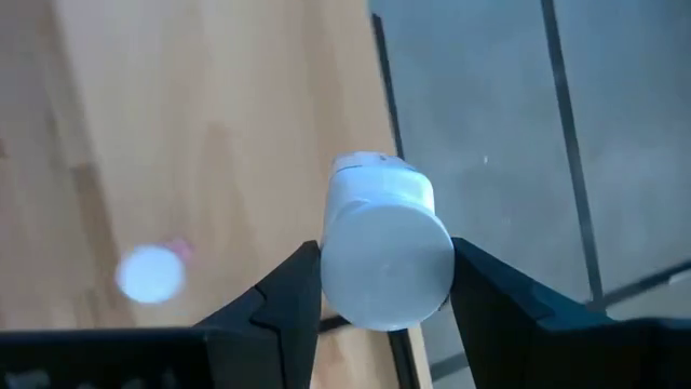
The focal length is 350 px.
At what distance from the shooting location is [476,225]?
1.488 metres

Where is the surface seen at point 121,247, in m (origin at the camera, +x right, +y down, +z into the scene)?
(-0.143, 0.032, 0.213)

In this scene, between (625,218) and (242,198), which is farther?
(625,218)

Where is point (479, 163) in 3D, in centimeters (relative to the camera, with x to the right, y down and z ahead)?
(53.7, -13.6, 148.4)

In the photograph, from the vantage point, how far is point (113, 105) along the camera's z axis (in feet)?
0.693

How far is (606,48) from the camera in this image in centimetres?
169.1

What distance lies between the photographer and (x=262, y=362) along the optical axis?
5.5 centimetres

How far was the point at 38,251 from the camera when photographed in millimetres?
325

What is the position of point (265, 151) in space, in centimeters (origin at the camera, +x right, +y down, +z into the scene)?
(-6.0, -3.0, 23.8)

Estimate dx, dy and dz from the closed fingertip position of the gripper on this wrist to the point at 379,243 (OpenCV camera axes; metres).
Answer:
(-0.003, -0.006, -0.015)

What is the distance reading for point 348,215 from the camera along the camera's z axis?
0.304 ft

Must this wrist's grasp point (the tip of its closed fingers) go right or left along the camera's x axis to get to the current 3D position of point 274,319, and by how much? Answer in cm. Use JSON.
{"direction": "left", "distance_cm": 2.4}

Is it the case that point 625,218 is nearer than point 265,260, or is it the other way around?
point 265,260

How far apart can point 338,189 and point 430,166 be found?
1343 millimetres

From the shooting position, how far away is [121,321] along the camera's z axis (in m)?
0.349

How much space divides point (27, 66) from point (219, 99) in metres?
0.237

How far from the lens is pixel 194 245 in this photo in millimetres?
227

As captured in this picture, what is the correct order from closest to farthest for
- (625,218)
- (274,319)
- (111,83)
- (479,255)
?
1. (274,319)
2. (479,255)
3. (111,83)
4. (625,218)

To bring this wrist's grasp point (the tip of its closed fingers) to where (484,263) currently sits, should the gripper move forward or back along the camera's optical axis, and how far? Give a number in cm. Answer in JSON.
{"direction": "back", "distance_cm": 2.2}

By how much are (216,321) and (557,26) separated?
1981 millimetres

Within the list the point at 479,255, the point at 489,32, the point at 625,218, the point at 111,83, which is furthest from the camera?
the point at 625,218

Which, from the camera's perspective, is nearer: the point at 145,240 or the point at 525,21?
the point at 145,240

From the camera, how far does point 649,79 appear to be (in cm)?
179.0

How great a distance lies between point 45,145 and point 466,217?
54.58 inches

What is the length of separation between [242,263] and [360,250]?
0.535ft

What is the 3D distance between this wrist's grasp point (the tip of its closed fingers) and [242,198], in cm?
15.2
